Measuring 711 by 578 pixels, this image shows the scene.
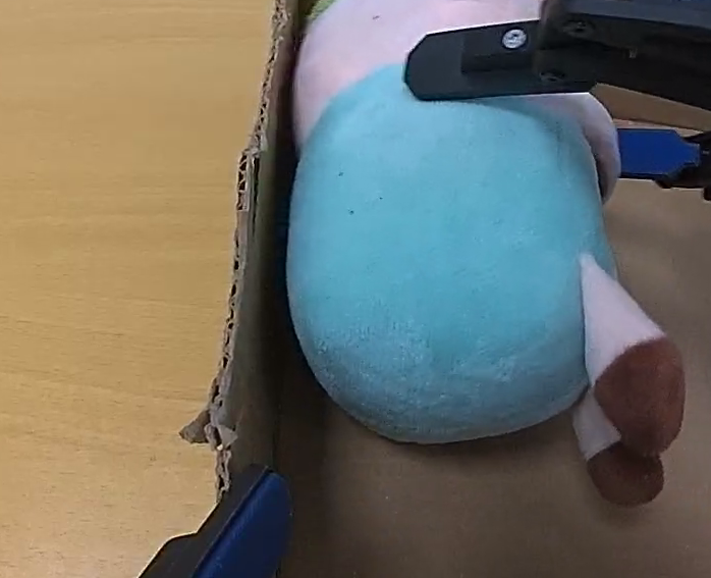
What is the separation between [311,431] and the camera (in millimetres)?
202

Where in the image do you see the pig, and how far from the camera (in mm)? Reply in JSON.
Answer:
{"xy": [437, 247], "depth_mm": 148}

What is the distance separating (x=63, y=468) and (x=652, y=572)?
0.669 feet

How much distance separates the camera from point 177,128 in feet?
0.917

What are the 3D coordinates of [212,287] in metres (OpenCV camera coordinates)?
(-0.055, 0.000, 0.236)

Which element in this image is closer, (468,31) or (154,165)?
(468,31)

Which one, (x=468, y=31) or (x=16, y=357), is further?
(x=16, y=357)

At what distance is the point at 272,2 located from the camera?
34.2 cm

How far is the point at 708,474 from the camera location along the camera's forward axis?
200 millimetres

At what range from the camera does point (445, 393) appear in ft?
0.505

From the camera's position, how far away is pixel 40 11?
0.328 metres

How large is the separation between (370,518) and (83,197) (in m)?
0.179

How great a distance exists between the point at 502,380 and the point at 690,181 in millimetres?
107

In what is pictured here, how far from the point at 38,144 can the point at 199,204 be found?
0.096 metres

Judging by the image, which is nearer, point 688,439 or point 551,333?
point 551,333

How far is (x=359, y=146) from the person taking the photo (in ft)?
0.530

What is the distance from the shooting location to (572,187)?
0.153 metres

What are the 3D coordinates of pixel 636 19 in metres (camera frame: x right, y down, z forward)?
(0.044, -0.045, 0.089)
